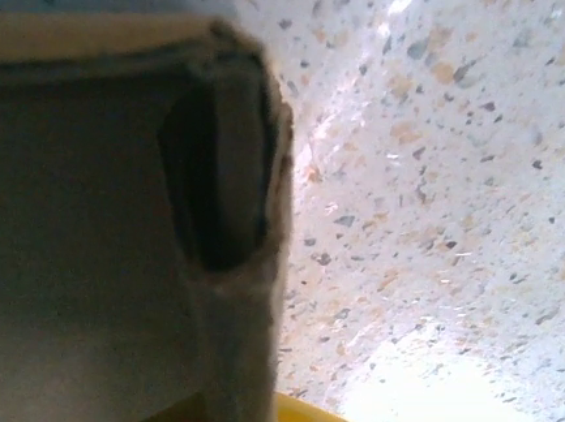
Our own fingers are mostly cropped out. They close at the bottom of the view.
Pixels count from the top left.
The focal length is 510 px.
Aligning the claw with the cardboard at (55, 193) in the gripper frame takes 30mm left and 42mm up.
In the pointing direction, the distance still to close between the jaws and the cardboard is 7mm.
